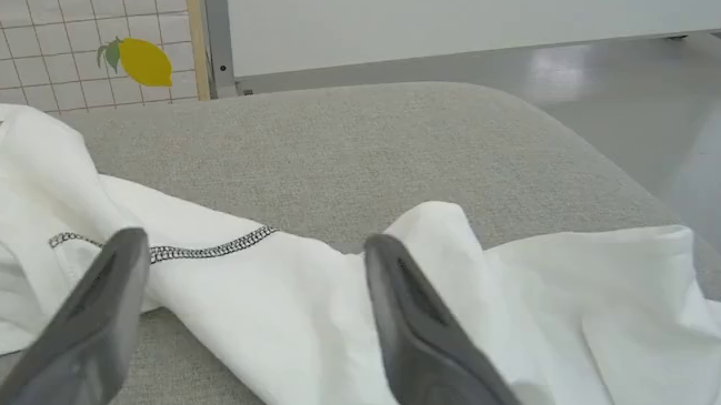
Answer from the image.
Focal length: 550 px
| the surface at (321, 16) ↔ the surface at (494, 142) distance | 771 mm |
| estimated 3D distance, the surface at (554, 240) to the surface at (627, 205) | 112 mm |
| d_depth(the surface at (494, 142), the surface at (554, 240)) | 129 mm |
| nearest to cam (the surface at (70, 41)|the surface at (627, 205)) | the surface at (627, 205) |
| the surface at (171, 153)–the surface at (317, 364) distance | 203 mm |
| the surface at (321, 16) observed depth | 1091 mm |
